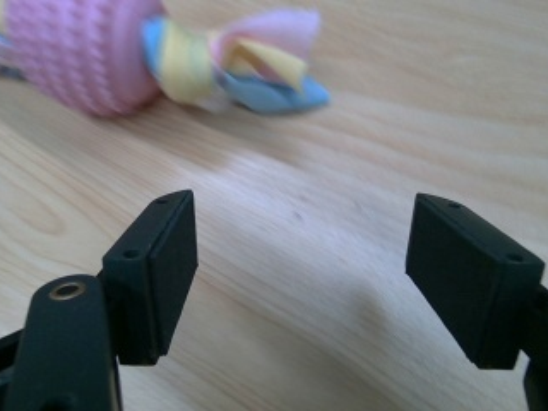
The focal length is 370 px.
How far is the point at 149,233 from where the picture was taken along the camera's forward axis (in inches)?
3.08

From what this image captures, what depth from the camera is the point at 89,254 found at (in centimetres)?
12.8

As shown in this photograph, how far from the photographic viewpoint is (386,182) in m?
0.139

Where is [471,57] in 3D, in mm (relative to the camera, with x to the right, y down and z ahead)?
(89, -67, 168)

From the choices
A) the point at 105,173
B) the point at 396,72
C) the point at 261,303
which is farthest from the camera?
the point at 396,72

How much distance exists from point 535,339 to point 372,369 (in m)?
0.052

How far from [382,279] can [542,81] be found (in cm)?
11.8

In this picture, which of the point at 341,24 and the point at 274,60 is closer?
the point at 274,60

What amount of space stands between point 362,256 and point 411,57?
0.325 ft

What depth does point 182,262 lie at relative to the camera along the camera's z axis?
3.53 inches

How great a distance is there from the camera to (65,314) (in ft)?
0.198

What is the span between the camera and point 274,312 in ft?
0.388

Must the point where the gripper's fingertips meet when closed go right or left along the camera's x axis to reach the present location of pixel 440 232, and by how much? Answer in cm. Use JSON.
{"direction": "right", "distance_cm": 3.1}

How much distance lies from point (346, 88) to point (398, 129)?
0.029 metres

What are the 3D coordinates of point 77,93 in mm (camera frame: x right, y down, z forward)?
(-69, -40, 130)

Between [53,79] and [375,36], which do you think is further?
[375,36]

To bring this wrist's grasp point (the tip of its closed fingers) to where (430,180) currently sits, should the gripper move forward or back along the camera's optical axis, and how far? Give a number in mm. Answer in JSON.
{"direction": "forward", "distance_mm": 27}

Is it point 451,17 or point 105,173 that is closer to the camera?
point 105,173

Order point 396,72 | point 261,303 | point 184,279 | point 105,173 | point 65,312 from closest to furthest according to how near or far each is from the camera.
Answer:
point 65,312
point 184,279
point 261,303
point 105,173
point 396,72

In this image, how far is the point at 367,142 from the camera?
147 mm

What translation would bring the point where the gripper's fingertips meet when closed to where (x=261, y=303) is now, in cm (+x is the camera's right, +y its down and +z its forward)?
(-1.2, 2.3, 0.7)

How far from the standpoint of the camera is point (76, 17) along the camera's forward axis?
0.117 m

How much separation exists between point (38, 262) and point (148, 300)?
0.081 m

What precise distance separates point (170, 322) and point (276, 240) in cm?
5.7

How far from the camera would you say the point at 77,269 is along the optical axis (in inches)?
4.95

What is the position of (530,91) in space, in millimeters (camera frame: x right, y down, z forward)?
(109, -48, 158)

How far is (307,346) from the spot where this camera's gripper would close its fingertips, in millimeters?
35
